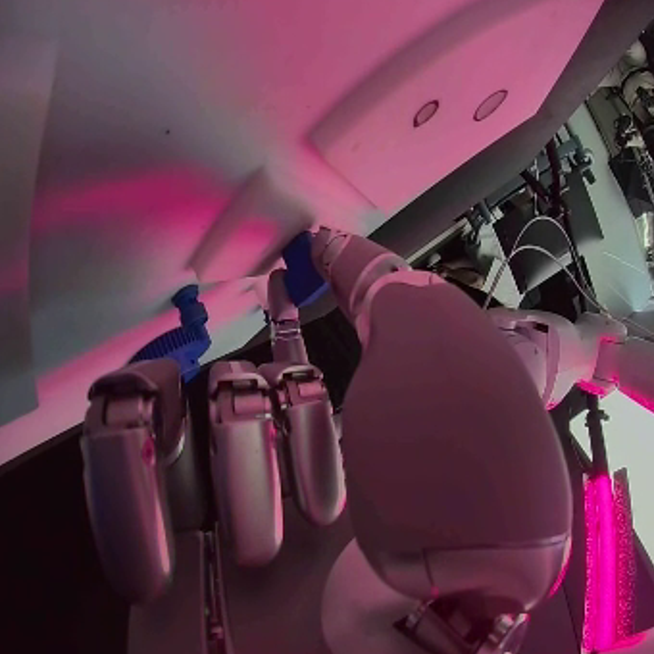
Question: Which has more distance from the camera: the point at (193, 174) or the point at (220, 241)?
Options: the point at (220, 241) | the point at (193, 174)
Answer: the point at (220, 241)

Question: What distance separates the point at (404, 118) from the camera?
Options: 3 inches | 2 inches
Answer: 3 inches

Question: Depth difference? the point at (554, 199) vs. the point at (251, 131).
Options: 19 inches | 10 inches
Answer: 19 inches

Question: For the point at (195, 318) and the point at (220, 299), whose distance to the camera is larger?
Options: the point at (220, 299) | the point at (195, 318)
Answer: the point at (220, 299)

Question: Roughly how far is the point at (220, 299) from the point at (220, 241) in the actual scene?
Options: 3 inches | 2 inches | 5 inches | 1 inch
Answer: 3 inches

